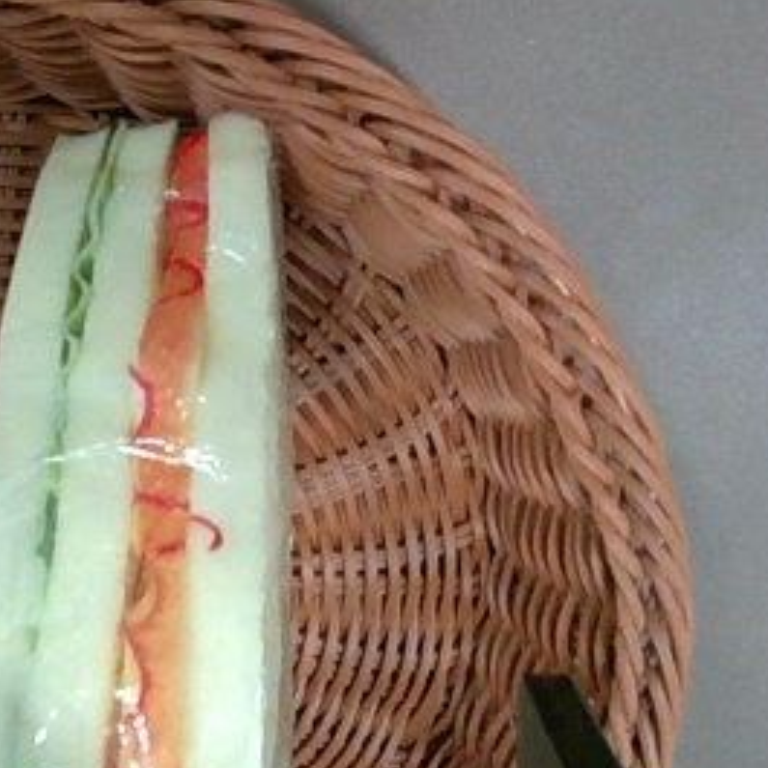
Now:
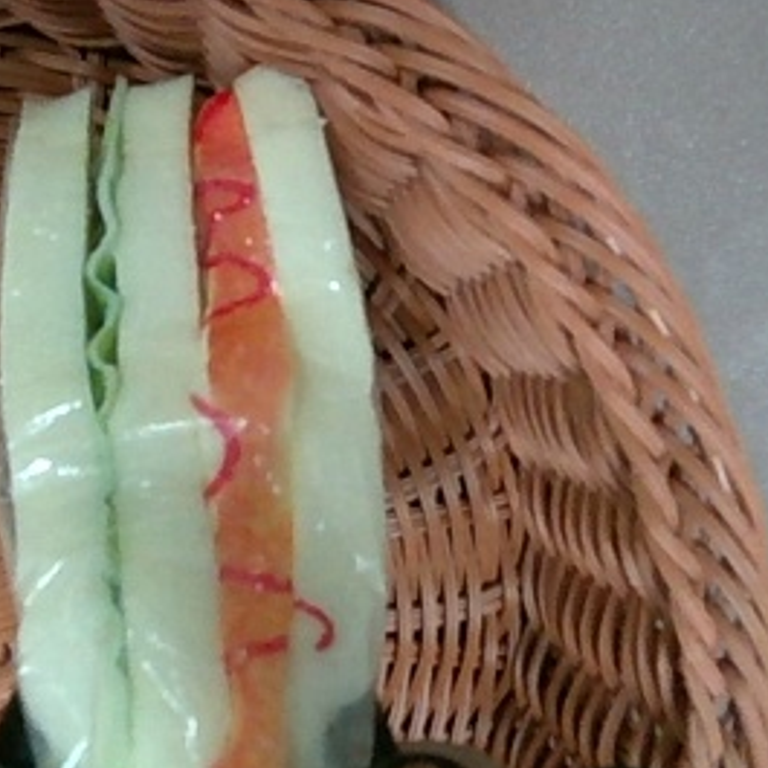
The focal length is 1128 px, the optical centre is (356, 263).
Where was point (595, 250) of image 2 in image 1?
[507, 234]
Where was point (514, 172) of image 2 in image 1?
[440, 180]
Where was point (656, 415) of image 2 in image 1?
[567, 359]
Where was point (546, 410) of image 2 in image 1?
[488, 369]
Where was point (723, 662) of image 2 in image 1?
[640, 550]
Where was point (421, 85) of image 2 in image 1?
[363, 119]
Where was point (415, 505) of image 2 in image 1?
[393, 460]
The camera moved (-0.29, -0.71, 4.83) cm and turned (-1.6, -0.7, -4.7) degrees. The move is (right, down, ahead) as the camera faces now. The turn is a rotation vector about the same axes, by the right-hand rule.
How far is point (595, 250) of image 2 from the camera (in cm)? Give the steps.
Match in image 1: (507, 234)
Lens distortion: small
Corrected for the turn = (507, 234) rotated by (1.6, 0.7, 4.7) degrees = (524, 215)
Disparity in x = 524 - 595 = -71 px
Pixels from centre = 524 - 356 = 168 px
Depth = (focal length · move right - pixels from centre · move ahead) / disparity = (1128 · (-0.29) - 168 · 4.83) / (-71) = (-327.12 - 811.44) / (-71) = -1138.56 / (-71) = 16.0 cm
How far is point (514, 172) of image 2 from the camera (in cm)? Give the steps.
Match in image 1: (440, 180)
Lens distortion: small
Corrected for the turn = (440, 180) rotated by (1.6, 0.7, 4.7) degrees = (462, 156)
Disparity in x = 462 - 514 = -52 px
Pixels from centre = 462 - 356 = 106 px
Depth = (focal length · move right - pixels from centre · move ahead) / disparity = (1128 · (-0.29) - 106 · 4.83) / (-52) = (-327.12 - 511.98) / (-52) = -839.1 / (-52) = 16.1 cm
